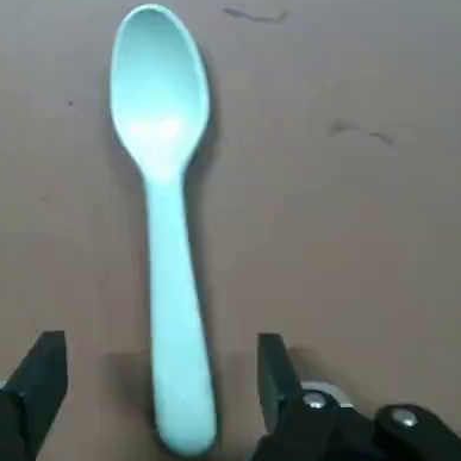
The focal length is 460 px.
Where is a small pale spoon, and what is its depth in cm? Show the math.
Position in the image: (160, 172)
Opposite edges: (157, 5), (168, 448)
Apparent size = sqrt((168 - 157)**2 + (448 - 5)**2) = 443 px
Physical size ~ 15.0 cm
Depth = focal length * physical size / apparent size = 460 * 15.0 / 443 = 15.6 cm
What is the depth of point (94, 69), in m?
0.165
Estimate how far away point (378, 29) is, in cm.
14.9
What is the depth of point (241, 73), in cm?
15.7
